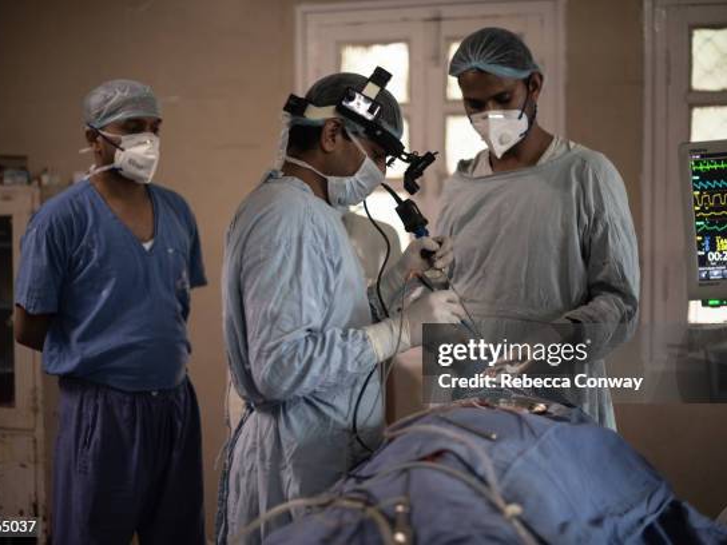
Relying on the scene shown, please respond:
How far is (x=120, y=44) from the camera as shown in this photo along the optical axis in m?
3.54

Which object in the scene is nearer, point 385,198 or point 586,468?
point 586,468

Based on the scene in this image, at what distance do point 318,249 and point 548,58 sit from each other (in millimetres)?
1846

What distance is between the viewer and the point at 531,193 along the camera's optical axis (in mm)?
2036

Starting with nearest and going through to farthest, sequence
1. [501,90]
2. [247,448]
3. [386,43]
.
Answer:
[247,448]
[501,90]
[386,43]

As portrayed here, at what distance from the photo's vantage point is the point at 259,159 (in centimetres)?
344

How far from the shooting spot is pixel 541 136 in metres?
2.11

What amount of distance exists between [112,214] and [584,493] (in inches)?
61.0

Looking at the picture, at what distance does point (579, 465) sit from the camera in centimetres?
136

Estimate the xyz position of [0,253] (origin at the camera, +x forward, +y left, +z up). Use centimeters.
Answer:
(358, 149, 8)

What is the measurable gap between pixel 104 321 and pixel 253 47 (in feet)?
5.02

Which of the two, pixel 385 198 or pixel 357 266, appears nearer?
pixel 357 266

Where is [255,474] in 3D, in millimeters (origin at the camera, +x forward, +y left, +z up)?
(1645, 203, -381)

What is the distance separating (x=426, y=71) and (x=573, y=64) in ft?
1.74

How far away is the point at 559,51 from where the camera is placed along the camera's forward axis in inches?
122

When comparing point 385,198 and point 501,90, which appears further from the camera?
point 385,198

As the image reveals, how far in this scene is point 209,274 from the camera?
3.53 metres

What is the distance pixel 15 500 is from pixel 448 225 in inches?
88.0

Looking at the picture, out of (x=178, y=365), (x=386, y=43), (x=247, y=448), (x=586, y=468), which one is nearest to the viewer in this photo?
(x=586, y=468)

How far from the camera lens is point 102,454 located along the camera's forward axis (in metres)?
2.26

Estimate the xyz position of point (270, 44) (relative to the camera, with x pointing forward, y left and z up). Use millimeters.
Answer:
(3412, 363, 889)

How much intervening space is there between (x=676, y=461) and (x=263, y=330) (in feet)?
6.77

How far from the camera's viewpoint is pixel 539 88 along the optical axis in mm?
2109
